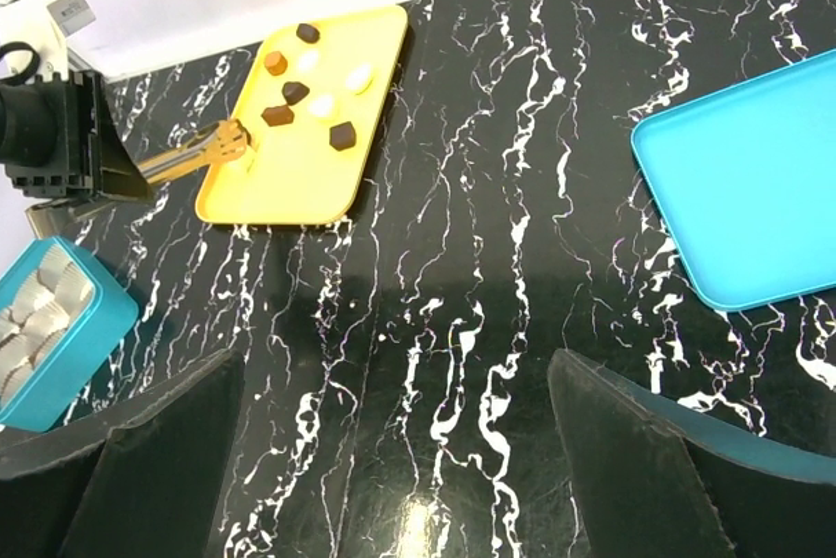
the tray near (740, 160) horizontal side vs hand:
right
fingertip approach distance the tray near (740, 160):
10.7 inches
